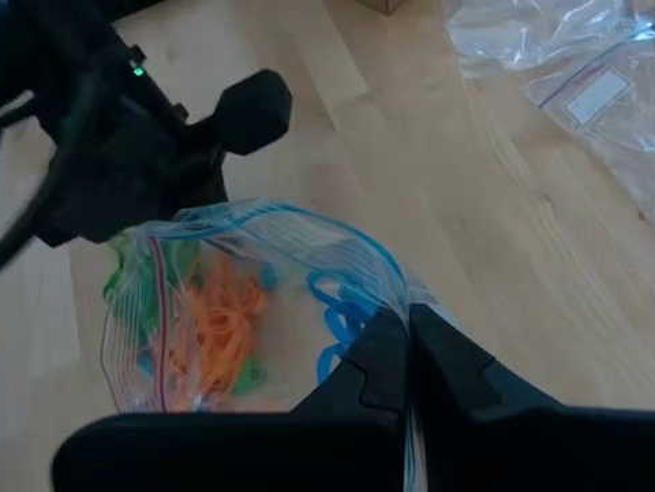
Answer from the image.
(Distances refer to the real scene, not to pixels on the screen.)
Based on this photo, what's the distance between the spot at pixel column 97, row 144 and the spot at pixel column 105, row 82? A rough figure will do. Answer: I'd say 41 mm.
What's the depth to the spot at pixel column 97, row 144? A rough figure will do. Answer: I'd say 225 mm.
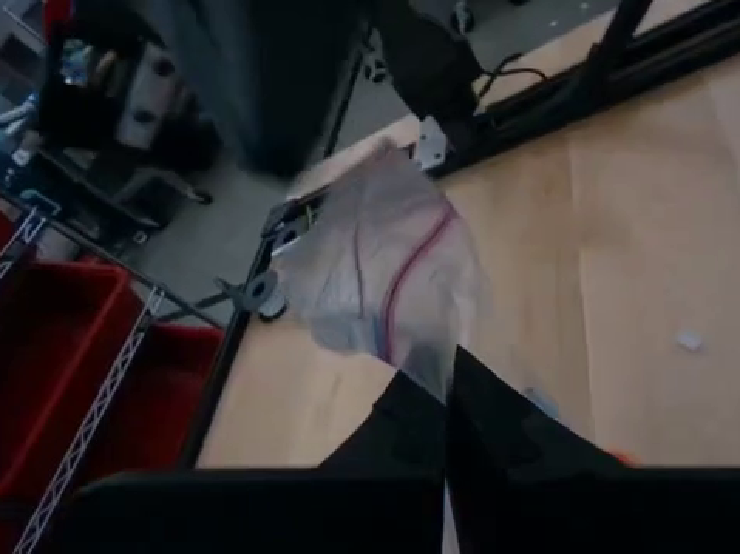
Based on this photo, what's the distance between the spot at pixel column 42, row 442 and the spot at pixel column 53, row 65? A rough figure will do. Answer: I'd say 1191 mm.
What's the depth to the spot at pixel column 343, row 144? A rough figure will do. Answer: I'd say 2696 mm.
